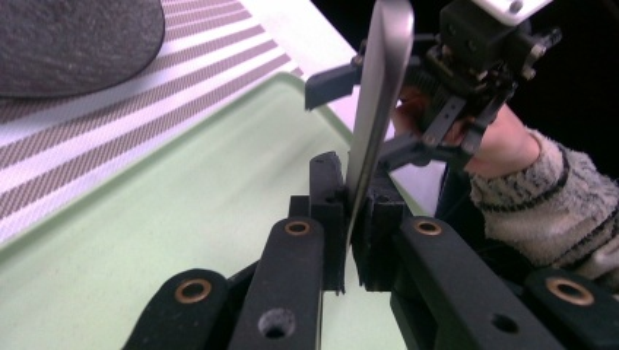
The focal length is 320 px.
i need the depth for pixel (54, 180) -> 175 millimetres from the camera.
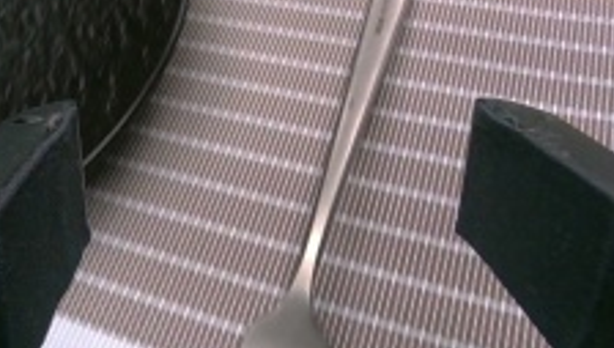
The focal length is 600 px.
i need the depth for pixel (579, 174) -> 82 millimetres from the camera.
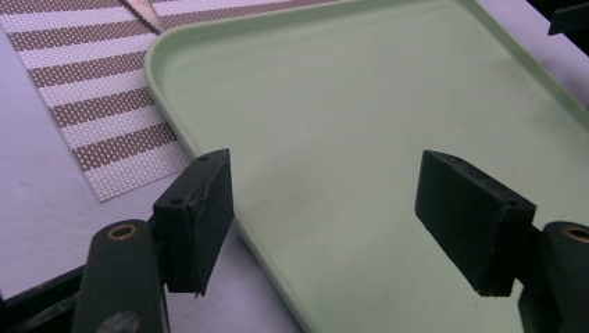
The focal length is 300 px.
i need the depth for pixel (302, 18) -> 212 millimetres from the camera.
